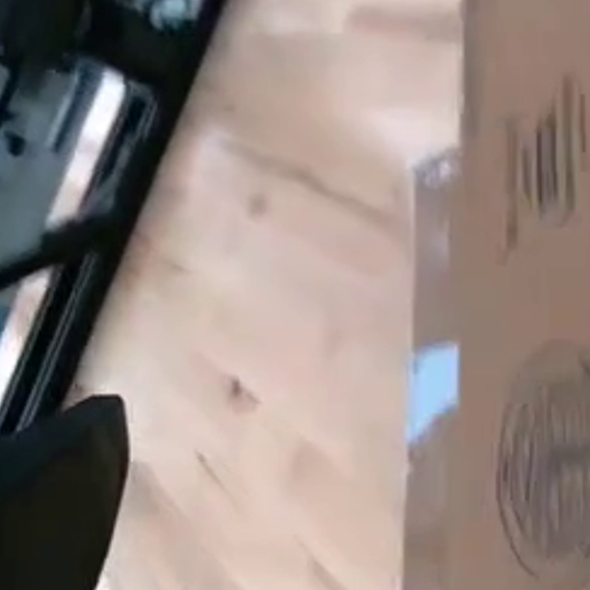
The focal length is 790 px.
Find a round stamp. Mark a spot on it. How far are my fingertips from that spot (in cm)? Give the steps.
Where the fingertips would meet: pixel (419, 432), depth: about 10.9 cm
Round stamp: pixel (564, 458), depth: about 18.4 cm
Forward = object depth - fingertip depth = 18.4 - 10.9 = 7.5 cm
Right of the fingertips: about 4.1 cm
Down from the fingertips: about 1.9 cm
Total distance = sqrt(forward^2 + right^2 + down^2) = sqrt(7.5^2 + 4.1^2 + 1.9^2) = 8.8 cm
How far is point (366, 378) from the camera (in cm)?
39.1
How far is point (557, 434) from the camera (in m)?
0.188
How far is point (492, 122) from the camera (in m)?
0.239
